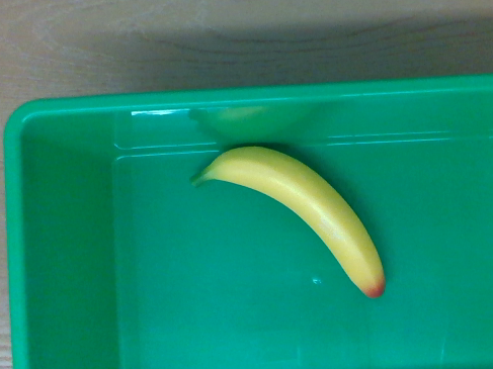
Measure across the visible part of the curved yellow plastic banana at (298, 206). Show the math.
Real span ≈ 15.5 cm
Edges: (219, 155), (378, 257)
Apparent span = sqrt((378 - 219)^2 + (257 - 155)^2) = 189 px
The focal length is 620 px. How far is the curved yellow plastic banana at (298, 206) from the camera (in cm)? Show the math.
Depth = focal length * real span / apparent span = 620 * 15.5 / 189 = 50.8 cm
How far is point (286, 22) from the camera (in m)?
0.539
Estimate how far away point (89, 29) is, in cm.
54.5
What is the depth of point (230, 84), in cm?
54.2
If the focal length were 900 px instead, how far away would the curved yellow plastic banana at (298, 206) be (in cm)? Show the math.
Depth = focal length * real span / apparent span = 900 * 15.5 / 189 = 73.8 cm
